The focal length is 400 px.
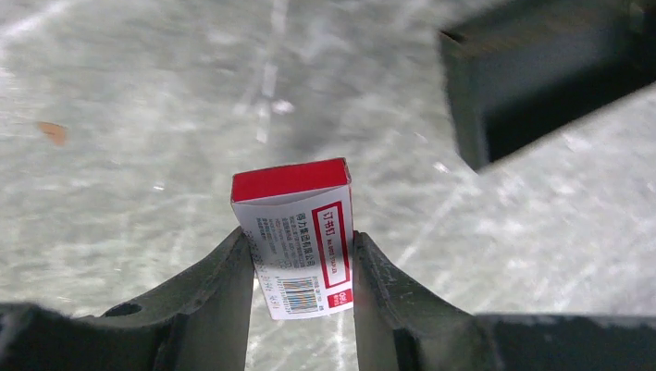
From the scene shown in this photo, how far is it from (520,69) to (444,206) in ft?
0.323

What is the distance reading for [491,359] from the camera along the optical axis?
0.111 feet

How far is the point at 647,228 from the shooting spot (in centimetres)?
38.2

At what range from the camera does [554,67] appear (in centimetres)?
23.8

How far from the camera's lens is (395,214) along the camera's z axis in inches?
10.53

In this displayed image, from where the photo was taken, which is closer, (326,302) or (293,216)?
(293,216)

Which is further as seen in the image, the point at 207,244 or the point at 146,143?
the point at 207,244

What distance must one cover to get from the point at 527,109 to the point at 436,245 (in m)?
0.114

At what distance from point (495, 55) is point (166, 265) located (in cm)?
22.2

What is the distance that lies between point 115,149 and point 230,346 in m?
0.133

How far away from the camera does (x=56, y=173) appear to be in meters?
0.185

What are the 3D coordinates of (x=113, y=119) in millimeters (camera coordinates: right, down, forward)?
(-98, -30, 180)

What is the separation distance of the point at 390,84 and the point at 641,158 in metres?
0.241

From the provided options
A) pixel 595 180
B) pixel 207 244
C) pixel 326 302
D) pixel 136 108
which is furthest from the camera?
pixel 595 180

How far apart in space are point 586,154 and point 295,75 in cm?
22.9

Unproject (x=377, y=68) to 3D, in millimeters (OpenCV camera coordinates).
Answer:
(25, -59, 205)

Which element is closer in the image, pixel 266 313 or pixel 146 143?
pixel 146 143

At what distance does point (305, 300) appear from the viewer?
6.06 inches

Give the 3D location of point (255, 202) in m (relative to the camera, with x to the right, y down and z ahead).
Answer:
(-0.022, 0.005, 0.120)

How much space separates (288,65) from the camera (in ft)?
0.623

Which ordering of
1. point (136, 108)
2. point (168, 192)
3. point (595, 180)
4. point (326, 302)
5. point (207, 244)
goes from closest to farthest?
point (326, 302), point (136, 108), point (168, 192), point (207, 244), point (595, 180)

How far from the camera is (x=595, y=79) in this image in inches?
9.77

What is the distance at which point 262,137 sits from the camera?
207mm
